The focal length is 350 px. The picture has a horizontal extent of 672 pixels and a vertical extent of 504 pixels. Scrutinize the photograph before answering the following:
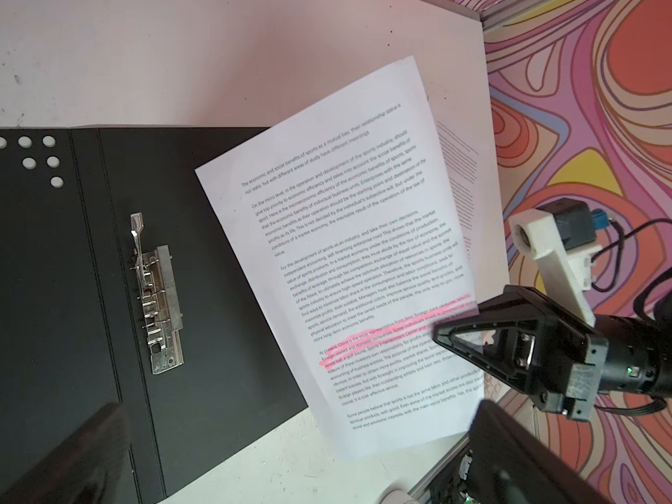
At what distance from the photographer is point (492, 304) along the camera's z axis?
1.073 feet

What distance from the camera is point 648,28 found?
2.006 feet

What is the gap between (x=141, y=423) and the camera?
28.9 centimetres

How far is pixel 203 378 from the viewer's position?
1.073 ft

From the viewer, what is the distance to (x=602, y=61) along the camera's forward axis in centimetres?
65.8

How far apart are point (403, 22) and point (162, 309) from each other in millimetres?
526

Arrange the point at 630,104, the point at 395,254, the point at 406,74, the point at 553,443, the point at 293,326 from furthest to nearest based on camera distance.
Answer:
1. the point at 553,443
2. the point at 630,104
3. the point at 293,326
4. the point at 395,254
5. the point at 406,74

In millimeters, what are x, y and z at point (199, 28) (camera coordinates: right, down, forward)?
(-137, -209, 318)

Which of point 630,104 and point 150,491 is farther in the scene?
point 630,104

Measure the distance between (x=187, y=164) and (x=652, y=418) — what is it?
2.916 feet

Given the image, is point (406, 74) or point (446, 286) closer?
point (406, 74)

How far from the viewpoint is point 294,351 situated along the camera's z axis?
0.33 meters

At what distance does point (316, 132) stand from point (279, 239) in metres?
0.09

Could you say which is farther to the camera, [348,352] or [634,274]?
[634,274]

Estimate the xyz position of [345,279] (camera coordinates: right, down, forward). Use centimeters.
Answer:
(0.6, 2.1, 30.2)

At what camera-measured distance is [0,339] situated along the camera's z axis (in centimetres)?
22.2

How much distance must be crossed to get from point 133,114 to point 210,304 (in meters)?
0.18

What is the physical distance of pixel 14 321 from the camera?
22.7cm

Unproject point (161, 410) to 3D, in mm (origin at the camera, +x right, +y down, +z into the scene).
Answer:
(-157, 132, 300)

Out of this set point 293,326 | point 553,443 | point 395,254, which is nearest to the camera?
point 395,254

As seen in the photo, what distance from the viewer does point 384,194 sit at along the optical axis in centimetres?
27.6

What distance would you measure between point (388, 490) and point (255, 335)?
0.32 metres

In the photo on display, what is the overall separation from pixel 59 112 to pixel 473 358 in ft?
1.27
